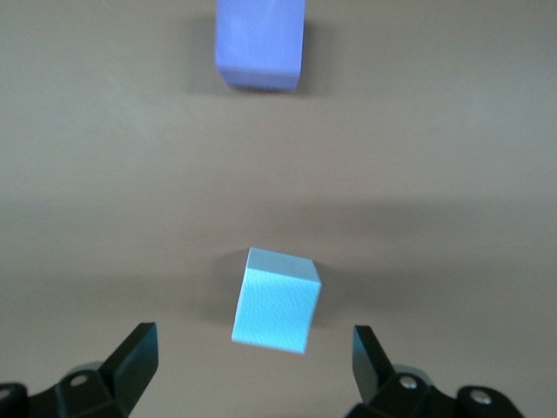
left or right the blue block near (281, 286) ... Right
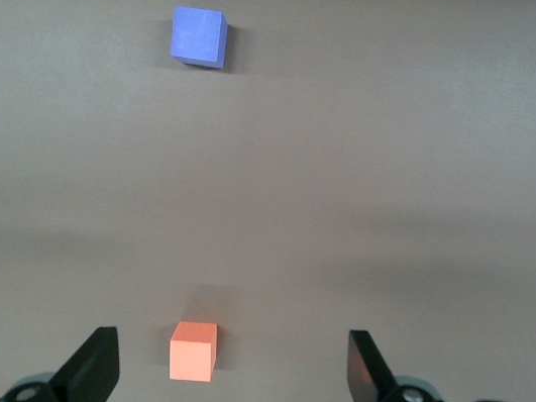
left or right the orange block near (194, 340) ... Left
